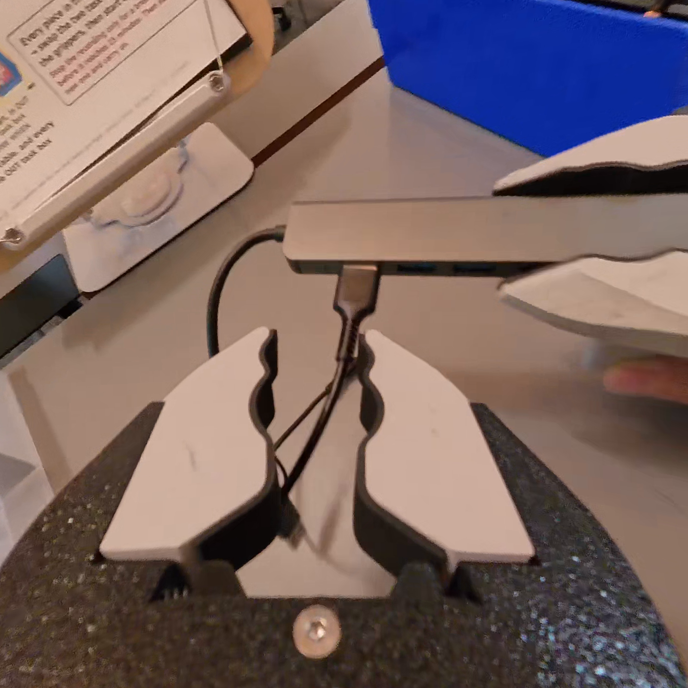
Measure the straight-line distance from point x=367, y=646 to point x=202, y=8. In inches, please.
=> Somewhere around 15.5 in.
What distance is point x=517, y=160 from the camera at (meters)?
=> It's roughly 0.321 m from the lens.
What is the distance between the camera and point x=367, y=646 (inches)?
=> 1.8 in from the camera.
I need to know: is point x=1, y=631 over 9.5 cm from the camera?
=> no
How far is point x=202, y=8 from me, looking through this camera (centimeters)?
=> Roughly 29.5 cm from the viewpoint.
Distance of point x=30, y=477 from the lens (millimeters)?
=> Point x=30, y=477 sits about 271 mm away.
